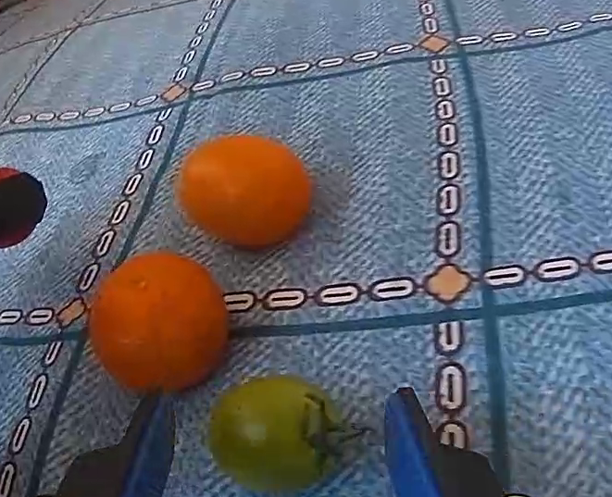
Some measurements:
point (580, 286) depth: 141 mm.
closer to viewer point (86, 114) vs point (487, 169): Point (487, 169).
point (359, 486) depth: 123 mm.
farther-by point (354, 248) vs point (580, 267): 28 mm.
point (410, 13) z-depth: 258 mm.
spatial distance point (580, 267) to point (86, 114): 246 mm.
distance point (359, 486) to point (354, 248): 74 mm.
